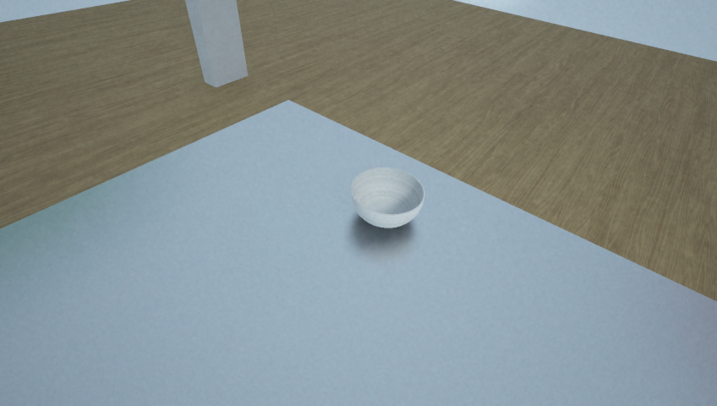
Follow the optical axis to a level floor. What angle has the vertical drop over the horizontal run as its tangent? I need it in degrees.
42°

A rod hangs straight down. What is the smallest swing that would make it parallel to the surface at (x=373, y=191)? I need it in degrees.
41°

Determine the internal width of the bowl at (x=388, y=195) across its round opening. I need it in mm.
116 millimeters

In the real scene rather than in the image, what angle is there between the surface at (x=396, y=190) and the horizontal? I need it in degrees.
53°

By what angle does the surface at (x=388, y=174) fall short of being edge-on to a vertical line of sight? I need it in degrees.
7°

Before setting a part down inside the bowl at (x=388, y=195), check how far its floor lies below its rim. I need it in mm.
52 millimeters

